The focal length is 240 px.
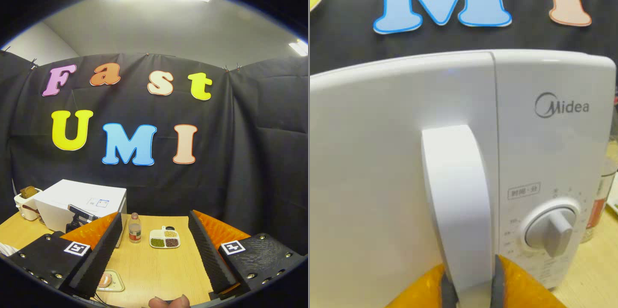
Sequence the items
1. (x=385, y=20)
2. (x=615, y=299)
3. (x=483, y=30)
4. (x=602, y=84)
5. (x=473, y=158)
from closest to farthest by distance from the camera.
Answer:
(x=473, y=158) → (x=602, y=84) → (x=615, y=299) → (x=385, y=20) → (x=483, y=30)

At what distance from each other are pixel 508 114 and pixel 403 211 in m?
0.078

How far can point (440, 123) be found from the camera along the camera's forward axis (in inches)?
4.12

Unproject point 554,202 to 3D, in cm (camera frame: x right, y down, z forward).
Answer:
(5.6, 3.4, 13.9)

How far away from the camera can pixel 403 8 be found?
0.486 m

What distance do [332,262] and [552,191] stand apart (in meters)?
0.156

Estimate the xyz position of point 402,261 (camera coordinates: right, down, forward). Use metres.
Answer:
(-0.041, 0.079, 0.139)

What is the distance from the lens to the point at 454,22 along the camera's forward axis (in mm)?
538

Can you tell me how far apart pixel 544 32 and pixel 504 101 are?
0.671m

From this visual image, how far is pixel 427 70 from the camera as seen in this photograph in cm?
9.5

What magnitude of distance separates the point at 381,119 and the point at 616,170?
25.0cm

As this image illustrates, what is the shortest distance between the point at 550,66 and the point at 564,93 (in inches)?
0.70

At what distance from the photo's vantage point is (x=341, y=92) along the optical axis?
9.1 cm

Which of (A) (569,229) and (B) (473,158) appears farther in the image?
(A) (569,229)

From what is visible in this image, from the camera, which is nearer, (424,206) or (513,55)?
(513,55)

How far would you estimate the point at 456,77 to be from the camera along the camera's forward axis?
98 mm

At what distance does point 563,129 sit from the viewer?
0.119 meters

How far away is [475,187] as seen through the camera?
0.085 metres

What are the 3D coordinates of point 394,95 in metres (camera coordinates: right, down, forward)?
(-0.030, -0.028, 0.096)

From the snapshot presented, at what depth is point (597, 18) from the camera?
1.976 ft

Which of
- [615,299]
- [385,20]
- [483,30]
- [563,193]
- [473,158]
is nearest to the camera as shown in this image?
[473,158]
